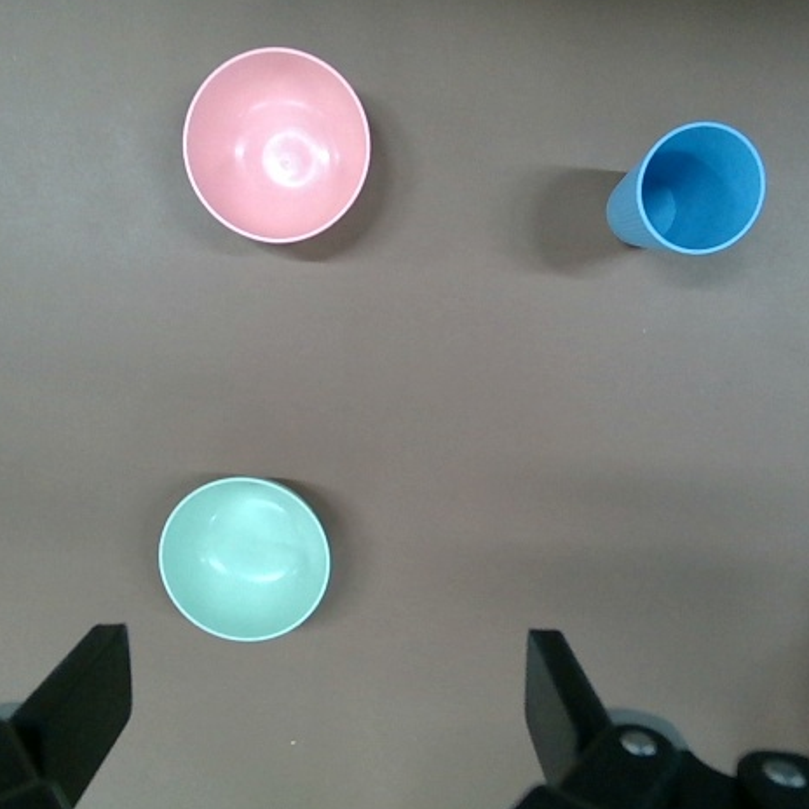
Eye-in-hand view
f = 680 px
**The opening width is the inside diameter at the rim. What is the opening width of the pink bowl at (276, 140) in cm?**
13 centimeters

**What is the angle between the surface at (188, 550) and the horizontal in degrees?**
47°

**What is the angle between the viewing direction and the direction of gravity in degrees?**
9°

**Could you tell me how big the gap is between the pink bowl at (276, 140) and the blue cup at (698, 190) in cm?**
18 centimeters

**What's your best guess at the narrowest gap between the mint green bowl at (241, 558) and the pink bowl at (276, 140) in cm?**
19 centimeters

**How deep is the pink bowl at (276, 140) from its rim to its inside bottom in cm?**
4 centimeters

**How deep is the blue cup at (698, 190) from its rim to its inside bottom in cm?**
10 centimeters

